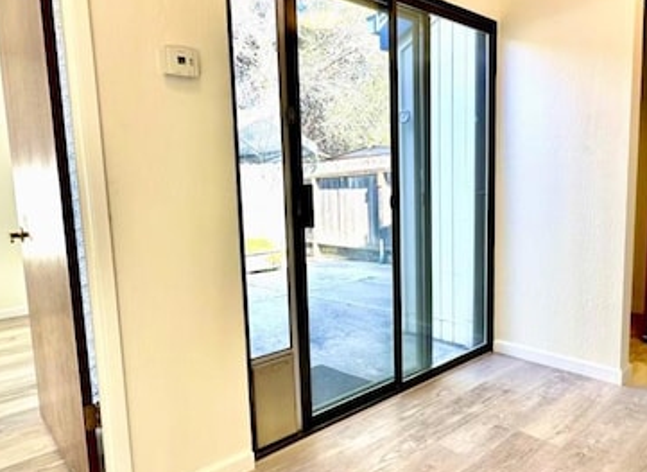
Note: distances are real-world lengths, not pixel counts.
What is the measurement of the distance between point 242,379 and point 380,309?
95cm

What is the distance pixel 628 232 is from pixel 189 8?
91.5 inches

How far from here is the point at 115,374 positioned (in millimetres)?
1505

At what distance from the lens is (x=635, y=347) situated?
3.14m

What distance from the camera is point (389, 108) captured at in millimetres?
2424

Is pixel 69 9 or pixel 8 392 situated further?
pixel 8 392

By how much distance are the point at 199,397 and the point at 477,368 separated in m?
1.76

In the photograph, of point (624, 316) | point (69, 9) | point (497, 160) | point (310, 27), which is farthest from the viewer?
point (497, 160)

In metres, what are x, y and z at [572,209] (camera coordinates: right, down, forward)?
(1.35, -0.14, 2.64)

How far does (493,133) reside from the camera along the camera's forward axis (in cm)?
297

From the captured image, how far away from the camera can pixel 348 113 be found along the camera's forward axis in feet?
7.64

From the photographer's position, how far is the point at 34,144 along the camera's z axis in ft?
5.87

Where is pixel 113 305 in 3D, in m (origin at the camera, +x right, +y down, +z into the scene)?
(-0.67, 0.23, 1.49)

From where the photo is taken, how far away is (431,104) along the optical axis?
272 cm

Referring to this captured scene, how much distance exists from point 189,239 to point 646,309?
306cm

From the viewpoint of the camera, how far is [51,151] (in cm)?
159

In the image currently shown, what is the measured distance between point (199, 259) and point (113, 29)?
78 cm

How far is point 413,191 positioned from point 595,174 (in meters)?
0.94

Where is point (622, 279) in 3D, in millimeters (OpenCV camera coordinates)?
(1537, 228, 2483)

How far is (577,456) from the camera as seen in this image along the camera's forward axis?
74.1 inches

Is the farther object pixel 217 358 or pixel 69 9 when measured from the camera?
pixel 217 358

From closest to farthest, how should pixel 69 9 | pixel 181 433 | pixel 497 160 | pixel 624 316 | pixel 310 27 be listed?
pixel 69 9
pixel 181 433
pixel 310 27
pixel 624 316
pixel 497 160

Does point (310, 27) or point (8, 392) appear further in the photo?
point (8, 392)
